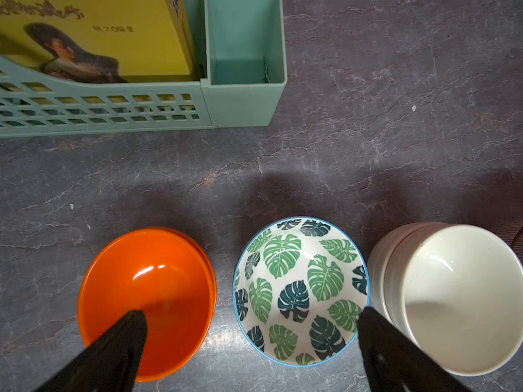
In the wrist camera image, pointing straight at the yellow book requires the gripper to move up.
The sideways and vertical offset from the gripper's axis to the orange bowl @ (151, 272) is 99 mm to the left and 77 mm down.
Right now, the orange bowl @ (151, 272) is 162 mm from the gripper tips.
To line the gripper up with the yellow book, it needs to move 109 mm to the left.
